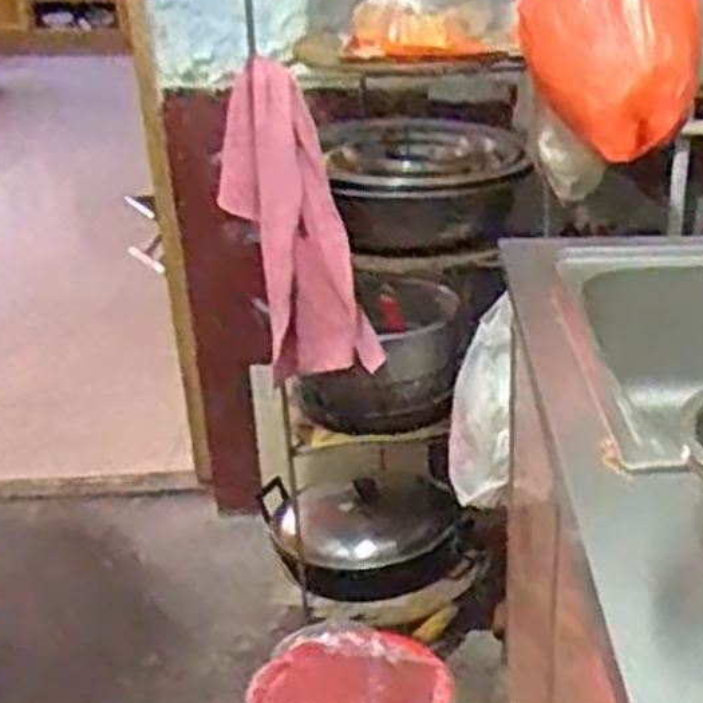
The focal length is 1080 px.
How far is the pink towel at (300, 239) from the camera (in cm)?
140.2
